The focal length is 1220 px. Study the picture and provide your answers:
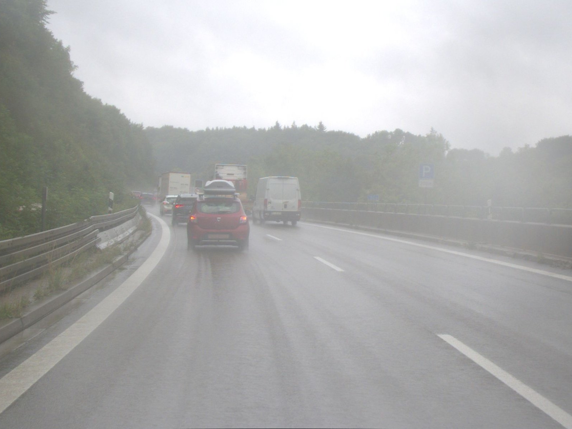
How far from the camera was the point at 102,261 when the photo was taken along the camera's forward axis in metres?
22.6

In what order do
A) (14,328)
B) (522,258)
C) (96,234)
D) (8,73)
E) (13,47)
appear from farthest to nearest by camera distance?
(13,47) > (8,73) > (522,258) > (96,234) > (14,328)

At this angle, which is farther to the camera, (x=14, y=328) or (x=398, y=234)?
(x=398, y=234)

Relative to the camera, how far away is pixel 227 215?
107 ft

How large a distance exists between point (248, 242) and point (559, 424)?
24.5m

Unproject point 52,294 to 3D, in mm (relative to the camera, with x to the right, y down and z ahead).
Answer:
(-3126, 1061, 16387)

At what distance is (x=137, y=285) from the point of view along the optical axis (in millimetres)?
20507

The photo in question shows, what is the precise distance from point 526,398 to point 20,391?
12.9ft

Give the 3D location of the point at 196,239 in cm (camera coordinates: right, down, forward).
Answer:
(-242, 67, 3292)

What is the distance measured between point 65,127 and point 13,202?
148 feet

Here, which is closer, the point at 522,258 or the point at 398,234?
the point at 522,258

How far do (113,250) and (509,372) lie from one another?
14.0 metres

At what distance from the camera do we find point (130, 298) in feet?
58.7

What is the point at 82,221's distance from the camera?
24.5 m

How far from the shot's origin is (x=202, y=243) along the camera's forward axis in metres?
32.9

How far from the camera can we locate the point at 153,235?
40310 millimetres

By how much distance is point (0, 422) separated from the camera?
827 cm

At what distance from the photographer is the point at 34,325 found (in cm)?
1368

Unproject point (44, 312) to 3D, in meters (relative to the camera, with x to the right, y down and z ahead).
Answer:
(-2.92, 1.18, 14.79)

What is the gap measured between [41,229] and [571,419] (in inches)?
709

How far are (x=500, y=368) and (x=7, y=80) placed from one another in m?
40.4

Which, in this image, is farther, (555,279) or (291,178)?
(291,178)

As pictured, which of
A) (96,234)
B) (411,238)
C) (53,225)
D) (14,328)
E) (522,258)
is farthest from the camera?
(411,238)
